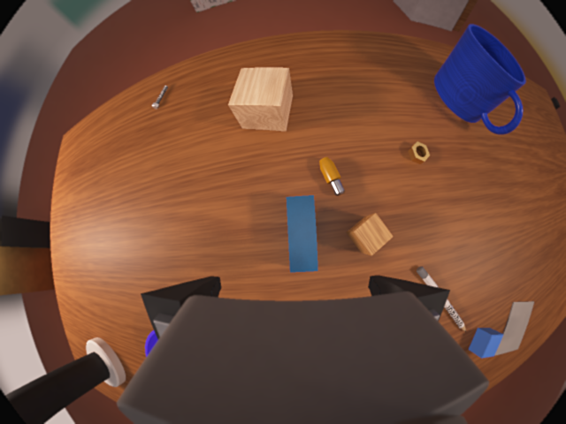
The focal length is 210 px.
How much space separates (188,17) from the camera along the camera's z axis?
109.7 centimetres

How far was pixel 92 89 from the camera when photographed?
1.16 metres

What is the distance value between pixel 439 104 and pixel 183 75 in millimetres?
349

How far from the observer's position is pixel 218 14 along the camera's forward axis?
1.04m

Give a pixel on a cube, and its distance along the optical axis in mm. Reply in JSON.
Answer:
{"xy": [263, 98], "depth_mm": 155}

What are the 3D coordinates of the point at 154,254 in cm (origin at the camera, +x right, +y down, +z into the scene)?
(-14.6, 4.9, 20.1)

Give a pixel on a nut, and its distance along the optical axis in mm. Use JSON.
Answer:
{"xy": [422, 151], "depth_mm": 177}

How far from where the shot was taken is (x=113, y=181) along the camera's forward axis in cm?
22.2

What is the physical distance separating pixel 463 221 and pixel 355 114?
168mm

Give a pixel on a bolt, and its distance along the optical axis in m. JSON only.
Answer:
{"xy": [158, 101], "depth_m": 0.221}

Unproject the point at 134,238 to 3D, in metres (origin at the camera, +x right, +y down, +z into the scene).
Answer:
(-0.181, 0.033, 0.207)

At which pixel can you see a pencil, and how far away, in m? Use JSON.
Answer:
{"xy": [448, 306], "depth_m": 0.151}

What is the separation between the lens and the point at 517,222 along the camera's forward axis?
0.15 metres

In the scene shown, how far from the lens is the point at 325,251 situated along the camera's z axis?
0.18 meters

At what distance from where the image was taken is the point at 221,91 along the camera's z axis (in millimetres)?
215

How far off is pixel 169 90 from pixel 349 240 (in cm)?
30.2

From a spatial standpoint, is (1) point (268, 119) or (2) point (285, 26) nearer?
(1) point (268, 119)

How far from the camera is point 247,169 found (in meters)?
0.20

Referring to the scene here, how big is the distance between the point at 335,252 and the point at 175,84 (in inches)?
11.82

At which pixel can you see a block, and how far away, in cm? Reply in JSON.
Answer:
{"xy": [302, 233], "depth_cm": 15.7}

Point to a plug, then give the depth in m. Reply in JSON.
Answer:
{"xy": [332, 176], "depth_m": 0.175}

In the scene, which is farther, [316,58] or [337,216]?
[316,58]

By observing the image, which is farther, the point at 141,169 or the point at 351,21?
the point at 351,21
